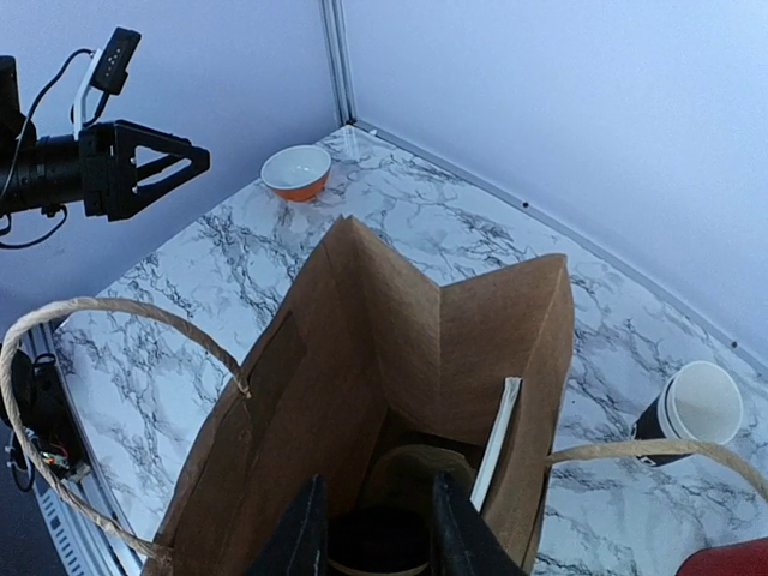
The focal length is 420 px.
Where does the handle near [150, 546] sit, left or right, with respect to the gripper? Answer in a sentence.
In the photo, the handle near [150, 546] is found to the left of the gripper.

